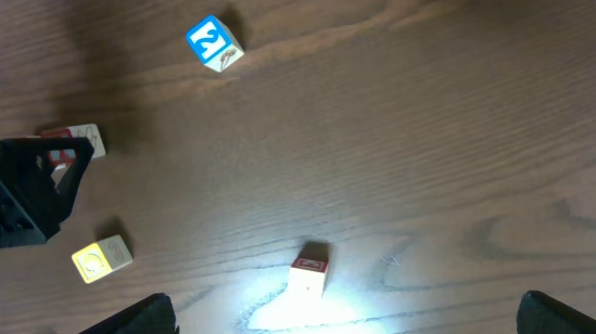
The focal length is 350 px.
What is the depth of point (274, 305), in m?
0.34
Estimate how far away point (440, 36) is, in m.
0.29
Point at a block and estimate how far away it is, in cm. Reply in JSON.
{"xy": [210, 38], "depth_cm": 28.1}
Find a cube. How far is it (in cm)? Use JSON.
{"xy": [308, 269], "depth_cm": 30.0}
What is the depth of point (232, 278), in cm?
33.6
